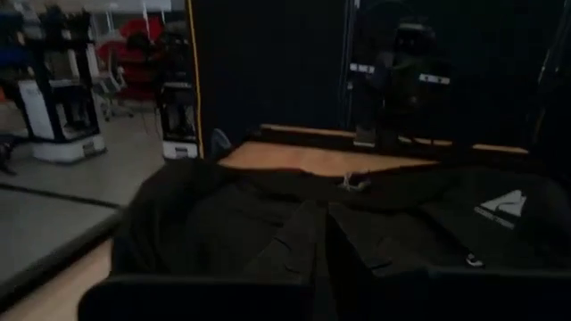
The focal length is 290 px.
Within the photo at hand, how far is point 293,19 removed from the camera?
1.287m

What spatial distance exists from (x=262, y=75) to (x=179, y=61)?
1.472 meters

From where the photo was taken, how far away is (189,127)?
9.318ft

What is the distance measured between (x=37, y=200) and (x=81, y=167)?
653 millimetres

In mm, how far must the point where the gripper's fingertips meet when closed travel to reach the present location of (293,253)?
46

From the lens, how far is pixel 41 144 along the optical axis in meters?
2.863

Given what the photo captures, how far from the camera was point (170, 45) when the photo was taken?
251.5 cm

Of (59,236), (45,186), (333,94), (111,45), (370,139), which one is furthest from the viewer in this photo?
(111,45)

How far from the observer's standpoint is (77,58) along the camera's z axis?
9.467 ft

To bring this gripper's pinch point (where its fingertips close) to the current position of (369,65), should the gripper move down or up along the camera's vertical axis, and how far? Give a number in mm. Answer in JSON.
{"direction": "up", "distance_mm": 199}

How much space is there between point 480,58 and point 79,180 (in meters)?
2.979

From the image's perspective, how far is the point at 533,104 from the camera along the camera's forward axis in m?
1.009

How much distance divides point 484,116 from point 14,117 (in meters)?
4.031

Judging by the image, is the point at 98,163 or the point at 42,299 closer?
the point at 42,299

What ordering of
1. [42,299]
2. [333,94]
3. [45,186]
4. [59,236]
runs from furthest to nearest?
[45,186], [59,236], [333,94], [42,299]

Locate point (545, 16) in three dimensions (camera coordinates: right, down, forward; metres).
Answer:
(0.879, -0.501, 0.977)

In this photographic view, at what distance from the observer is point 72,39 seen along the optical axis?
265.8cm

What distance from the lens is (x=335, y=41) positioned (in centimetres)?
125.7

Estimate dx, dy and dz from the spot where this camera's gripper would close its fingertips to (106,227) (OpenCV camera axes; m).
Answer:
(-0.261, 0.070, 0.288)

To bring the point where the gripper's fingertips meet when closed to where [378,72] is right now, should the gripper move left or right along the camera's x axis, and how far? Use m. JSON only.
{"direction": "right", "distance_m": 0.149}

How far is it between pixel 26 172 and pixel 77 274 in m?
3.196

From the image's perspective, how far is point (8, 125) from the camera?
2.939m

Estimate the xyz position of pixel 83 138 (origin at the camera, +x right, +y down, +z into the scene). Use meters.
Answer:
(-2.144, -0.259, 3.003)

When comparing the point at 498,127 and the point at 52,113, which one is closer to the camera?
the point at 498,127

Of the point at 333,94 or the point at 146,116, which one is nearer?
the point at 333,94

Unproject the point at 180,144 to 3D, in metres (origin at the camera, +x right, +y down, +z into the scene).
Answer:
(-1.069, -0.184, 2.881)

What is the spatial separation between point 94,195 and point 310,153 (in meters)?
2.237
